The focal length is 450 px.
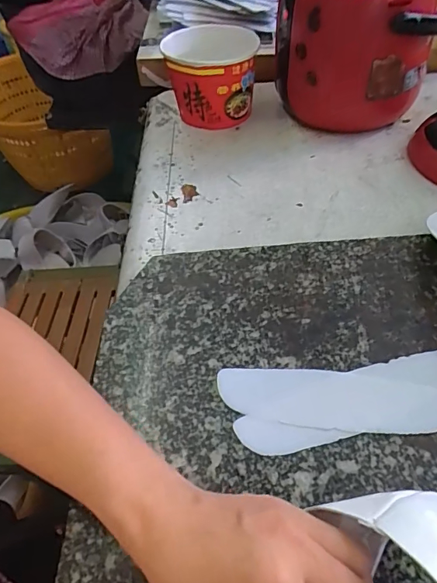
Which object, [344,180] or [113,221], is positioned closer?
[344,180]

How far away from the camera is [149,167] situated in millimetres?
540

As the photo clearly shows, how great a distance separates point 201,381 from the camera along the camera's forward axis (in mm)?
324

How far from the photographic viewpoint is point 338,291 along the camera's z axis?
0.365 metres

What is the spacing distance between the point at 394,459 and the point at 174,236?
0.285 meters

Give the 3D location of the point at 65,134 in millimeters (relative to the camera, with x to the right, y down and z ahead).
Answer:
(-474, -489, 1415)

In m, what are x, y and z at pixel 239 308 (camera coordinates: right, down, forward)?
(0.018, 0.014, 0.363)

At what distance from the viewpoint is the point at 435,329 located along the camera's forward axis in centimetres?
33.3

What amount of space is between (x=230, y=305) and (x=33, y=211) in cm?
93.2

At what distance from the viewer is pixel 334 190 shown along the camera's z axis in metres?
0.476

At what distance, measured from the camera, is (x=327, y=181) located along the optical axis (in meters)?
0.491

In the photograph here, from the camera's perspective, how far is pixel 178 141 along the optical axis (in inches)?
22.20

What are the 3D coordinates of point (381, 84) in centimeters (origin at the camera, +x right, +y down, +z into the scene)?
(18.0, -22.8, 48.4)

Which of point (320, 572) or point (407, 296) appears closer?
point (320, 572)

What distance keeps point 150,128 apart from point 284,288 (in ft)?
1.122

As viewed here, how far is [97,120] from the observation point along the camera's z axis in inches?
43.14

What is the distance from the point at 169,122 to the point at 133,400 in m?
0.407

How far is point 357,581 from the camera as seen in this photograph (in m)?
0.201

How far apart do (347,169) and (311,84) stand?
10.8cm

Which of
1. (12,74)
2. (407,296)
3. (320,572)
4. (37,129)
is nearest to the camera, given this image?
(320,572)

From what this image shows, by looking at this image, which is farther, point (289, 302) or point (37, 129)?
point (37, 129)

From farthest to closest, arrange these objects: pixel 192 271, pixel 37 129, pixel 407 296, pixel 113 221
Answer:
pixel 37 129
pixel 113 221
pixel 192 271
pixel 407 296

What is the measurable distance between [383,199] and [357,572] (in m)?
0.364
